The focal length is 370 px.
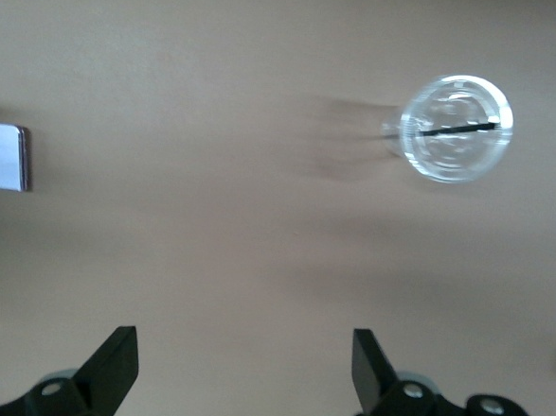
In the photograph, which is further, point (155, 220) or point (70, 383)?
point (155, 220)

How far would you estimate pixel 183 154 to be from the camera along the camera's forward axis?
48.3 cm

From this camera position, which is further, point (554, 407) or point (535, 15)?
point (554, 407)

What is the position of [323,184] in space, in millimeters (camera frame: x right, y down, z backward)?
(60, -31, -489)

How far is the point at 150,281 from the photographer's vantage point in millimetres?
518

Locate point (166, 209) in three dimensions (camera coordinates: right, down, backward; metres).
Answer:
(-0.152, 0.002, -0.497)

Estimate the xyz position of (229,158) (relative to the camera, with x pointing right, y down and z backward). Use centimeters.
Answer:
(-6.4, -6.6, -48.3)

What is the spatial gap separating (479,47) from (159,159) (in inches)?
17.00

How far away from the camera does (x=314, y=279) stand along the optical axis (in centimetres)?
51.6

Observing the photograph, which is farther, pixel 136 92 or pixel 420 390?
pixel 136 92

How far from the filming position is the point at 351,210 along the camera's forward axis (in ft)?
1.63

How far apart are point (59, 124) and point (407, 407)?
1.720ft

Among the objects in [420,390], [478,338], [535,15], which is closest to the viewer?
[420,390]

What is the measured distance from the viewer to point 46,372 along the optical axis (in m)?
0.55

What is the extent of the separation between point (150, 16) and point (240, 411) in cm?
57.2

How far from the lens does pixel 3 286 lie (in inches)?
20.54

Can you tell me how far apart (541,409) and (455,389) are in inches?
5.28

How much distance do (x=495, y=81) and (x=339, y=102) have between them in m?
0.20

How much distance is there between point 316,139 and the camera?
0.48 metres

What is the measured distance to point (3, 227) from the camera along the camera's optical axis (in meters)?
0.50

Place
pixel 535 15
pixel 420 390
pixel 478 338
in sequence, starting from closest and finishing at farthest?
pixel 420 390 < pixel 535 15 < pixel 478 338

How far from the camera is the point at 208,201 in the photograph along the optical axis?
19.49 inches

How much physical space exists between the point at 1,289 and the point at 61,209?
0.516 ft
